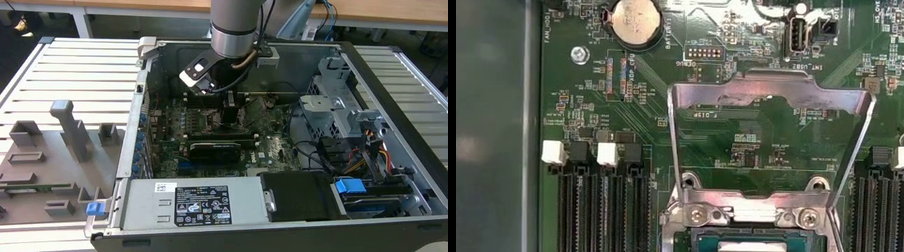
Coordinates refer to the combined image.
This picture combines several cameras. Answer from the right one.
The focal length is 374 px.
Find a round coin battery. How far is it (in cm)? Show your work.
Location: (636, 22)
Opposite edges: (616, 0), (656, 43)
Size in the image = sqrt((656 - 616)**2 + (43 - 0)**2) = 59 px
Physical size ~ 2.3 cm
Depth = focal length * physical size / size in the image = 374 * 2.3 / 59 = 14.6 cm
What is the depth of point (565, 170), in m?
0.15
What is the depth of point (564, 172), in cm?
14.6
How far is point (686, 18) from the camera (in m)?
0.16
